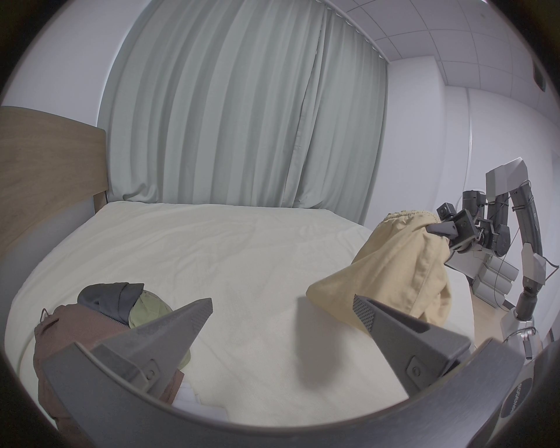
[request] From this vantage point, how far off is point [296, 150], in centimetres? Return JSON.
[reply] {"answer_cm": 121.8}
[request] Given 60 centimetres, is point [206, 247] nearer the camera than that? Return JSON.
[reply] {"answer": true}
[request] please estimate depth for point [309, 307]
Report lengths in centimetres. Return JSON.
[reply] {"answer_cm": 33.2}
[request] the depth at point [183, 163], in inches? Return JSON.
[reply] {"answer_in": 34.9}
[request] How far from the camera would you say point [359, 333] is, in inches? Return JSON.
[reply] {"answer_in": 10.5}
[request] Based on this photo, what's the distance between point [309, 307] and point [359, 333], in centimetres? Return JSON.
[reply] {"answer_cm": 13.4}
